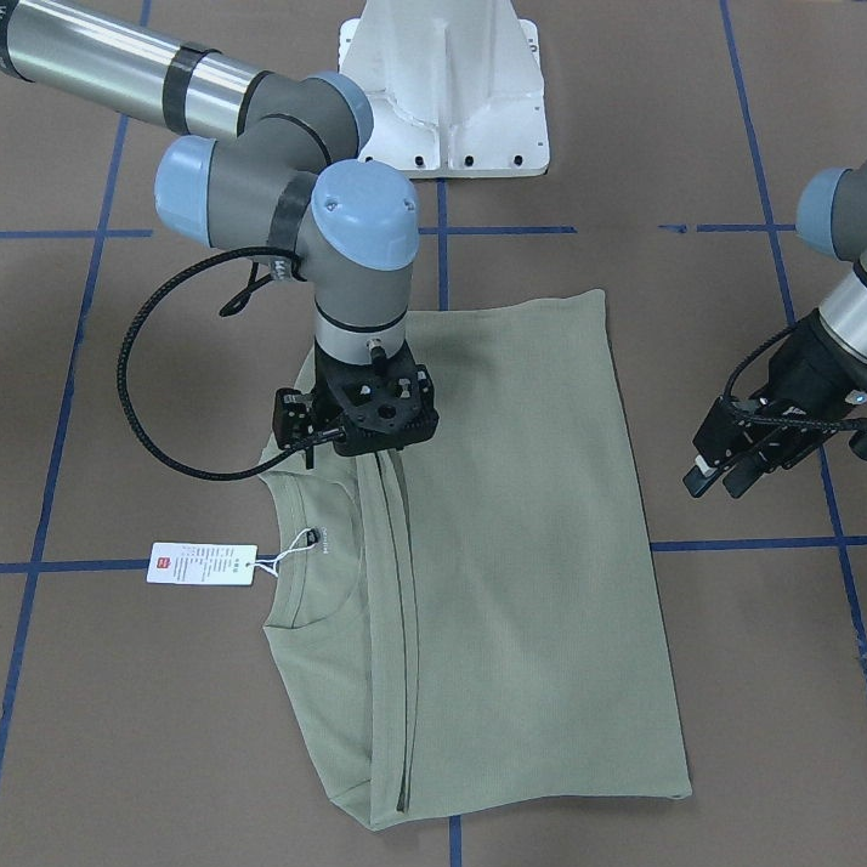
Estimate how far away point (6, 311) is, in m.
0.93
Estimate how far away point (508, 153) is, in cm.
103.8
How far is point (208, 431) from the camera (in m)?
0.88
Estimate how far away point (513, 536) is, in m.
0.83
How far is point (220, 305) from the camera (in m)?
0.93
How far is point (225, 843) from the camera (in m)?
0.72
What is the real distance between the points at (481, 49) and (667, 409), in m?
0.47
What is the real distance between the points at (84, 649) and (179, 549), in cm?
12.1
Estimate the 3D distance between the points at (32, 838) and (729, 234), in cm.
94.6
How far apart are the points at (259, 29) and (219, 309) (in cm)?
44.6
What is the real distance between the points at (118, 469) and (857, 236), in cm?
73.5
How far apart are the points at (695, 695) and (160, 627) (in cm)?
50.7
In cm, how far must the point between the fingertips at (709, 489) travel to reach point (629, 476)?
13.5
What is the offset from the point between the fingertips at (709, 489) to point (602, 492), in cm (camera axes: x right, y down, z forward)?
-8.2, 0.9, 11.3
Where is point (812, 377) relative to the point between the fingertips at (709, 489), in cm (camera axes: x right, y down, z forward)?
4.9, -9.1, -11.6
